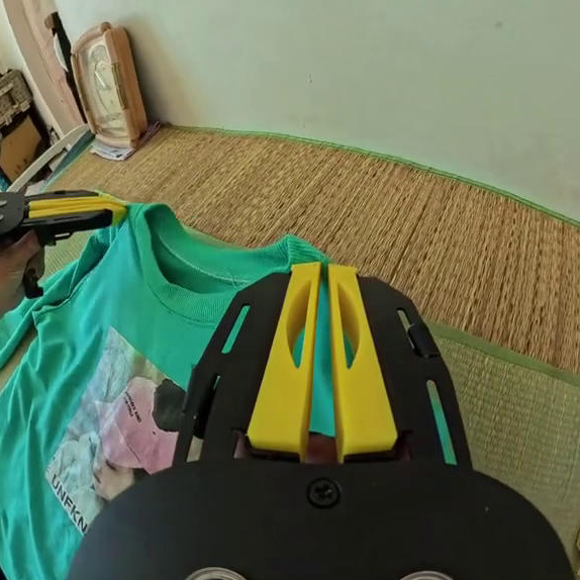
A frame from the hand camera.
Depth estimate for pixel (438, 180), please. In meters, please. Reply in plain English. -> The camera is separated from pixel (438, 180) by 0.35 meters.
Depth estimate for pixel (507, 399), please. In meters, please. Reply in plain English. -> The camera is separated from pixel (507, 399) by 0.20 meters.
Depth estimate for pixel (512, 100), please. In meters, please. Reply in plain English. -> The camera is separated from pixel (512, 100) by 0.22 meters.
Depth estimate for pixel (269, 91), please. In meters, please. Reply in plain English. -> The camera is separated from pixel (269, 91) by 0.41 meters.
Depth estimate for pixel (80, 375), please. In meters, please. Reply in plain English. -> The camera is separated from pixel (80, 375) by 0.31 meters.
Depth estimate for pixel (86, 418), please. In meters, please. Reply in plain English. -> The camera is separated from pixel (86, 418) by 0.28 meters.
